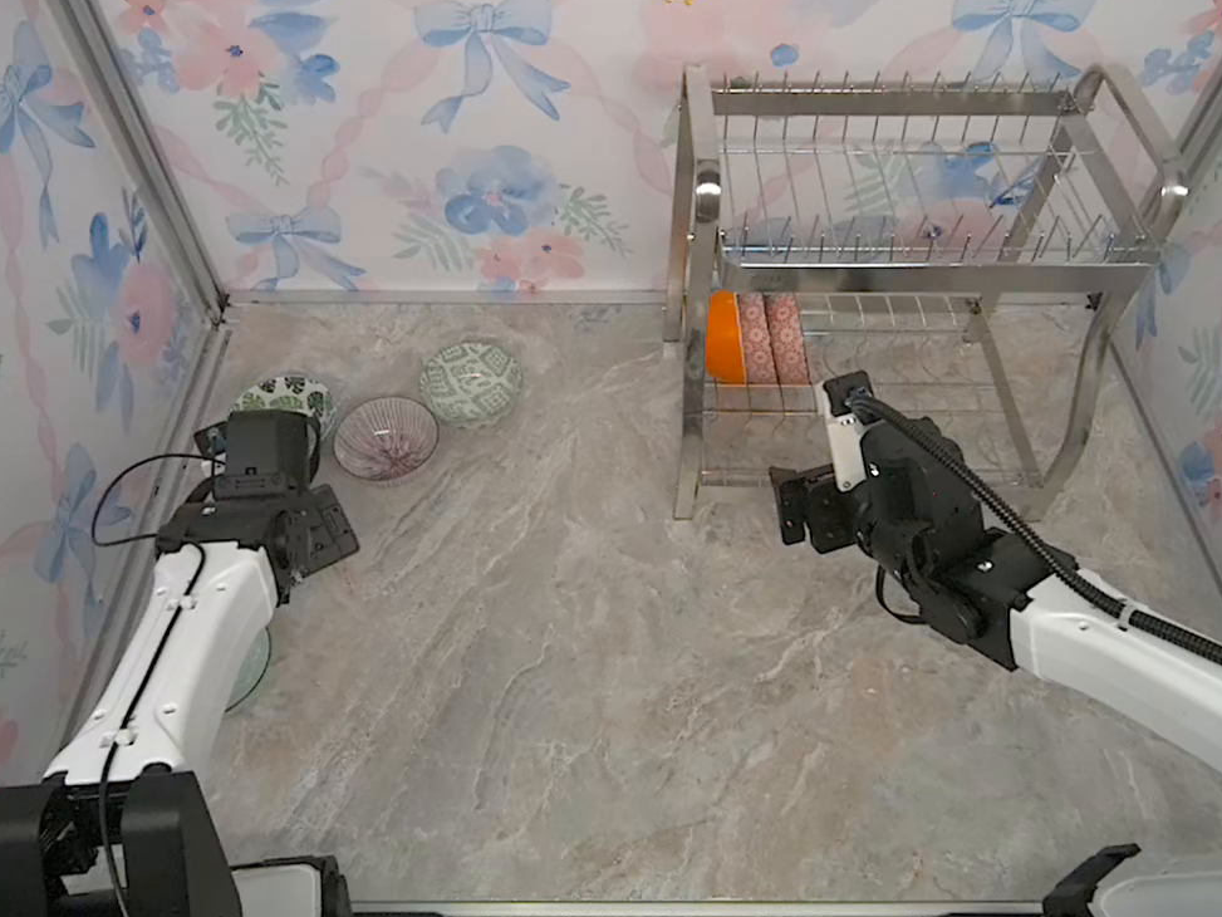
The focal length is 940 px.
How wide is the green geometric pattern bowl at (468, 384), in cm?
11.3
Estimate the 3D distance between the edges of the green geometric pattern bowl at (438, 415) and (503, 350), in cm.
10.8
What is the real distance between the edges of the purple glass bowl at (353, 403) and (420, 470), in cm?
10.5
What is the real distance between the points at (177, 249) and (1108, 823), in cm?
117.9
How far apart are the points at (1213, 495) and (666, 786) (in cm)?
71.2
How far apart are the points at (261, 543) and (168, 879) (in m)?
0.215
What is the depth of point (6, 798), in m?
0.419
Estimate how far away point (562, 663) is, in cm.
92.1
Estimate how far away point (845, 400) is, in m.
0.737
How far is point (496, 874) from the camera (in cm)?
80.3
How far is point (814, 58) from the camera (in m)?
1.013
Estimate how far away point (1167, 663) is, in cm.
51.7
